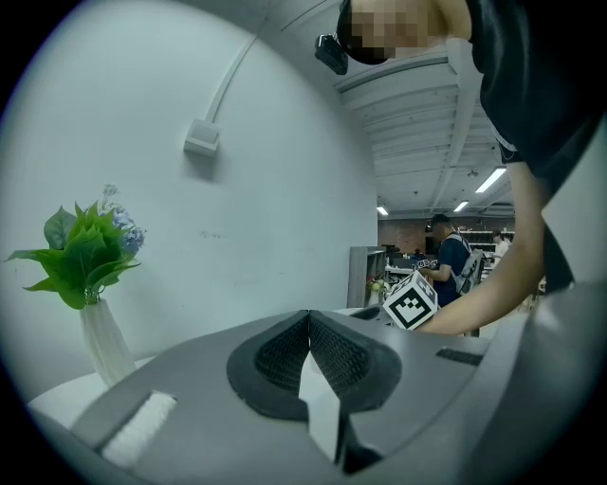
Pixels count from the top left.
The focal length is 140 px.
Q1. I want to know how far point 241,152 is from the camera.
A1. 41 cm

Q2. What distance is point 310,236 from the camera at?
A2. 70 cm

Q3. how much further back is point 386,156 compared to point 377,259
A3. 70 cm

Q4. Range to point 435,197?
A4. 324 cm

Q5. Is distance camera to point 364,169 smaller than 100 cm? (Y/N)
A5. N

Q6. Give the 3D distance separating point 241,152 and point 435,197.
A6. 505 cm

